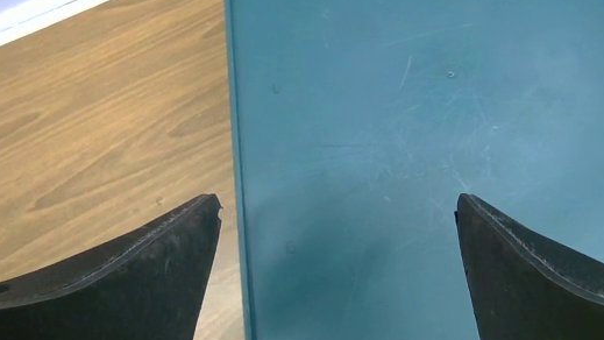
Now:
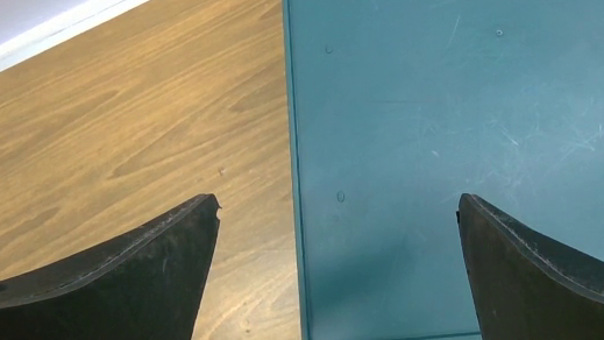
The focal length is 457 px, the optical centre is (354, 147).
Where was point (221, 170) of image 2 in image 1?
[159, 200]
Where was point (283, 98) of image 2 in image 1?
[226, 123]
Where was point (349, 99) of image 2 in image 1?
[298, 142]
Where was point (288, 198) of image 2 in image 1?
[232, 228]
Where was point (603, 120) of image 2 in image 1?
[550, 164]
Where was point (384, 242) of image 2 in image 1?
[336, 294]
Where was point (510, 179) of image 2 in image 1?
hidden
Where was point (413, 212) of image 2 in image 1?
[366, 261]
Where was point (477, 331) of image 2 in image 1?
out of view
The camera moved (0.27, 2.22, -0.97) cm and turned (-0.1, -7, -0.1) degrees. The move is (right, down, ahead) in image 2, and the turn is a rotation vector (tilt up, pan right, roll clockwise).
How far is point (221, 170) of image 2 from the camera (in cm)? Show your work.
In image 1: (159, 200)
Lens distortion: small
Without the rotation = (159, 200) rotated by (0.1, 7, 0.1) degrees = (222, 197)
Parallax in y = 197 - 170 = 27 px
Pixels from centre = 197 - 147 = 50 px
Depth = (focal length × move down - pixels from centre × move ahead) / parallax = (457 × 2.22 - 50 × (-0.97)) / 27 = (1014.54 - (-48.5)) / 27 = 1063.04 / 27 = 39.4 cm
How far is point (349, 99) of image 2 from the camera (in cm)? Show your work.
In image 1: (298, 142)
Lens distortion: small
Without the rotation = (298, 142) rotated by (0.1, 7, 0.1) degrees = (354, 141)
Parallax in y = 141 - 99 = 42 px
Pixels from centre = 141 - 147 = -6 px
Depth = (focal length × move down - pixels from centre × move ahead) / parallax = (457 × 2.22 - (-6) × (-0.97)) / 42 = (1014.54 - 5.82) / 42 = 1008.72 / 42 = 24.0 cm
